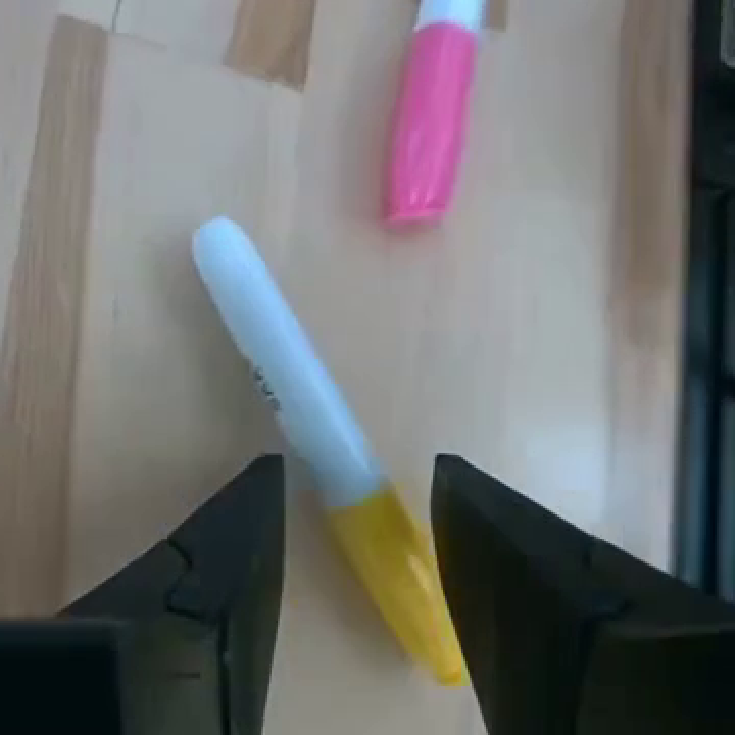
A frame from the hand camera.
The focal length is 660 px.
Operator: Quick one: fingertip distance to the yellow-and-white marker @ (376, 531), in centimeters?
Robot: approx. 0.7 cm
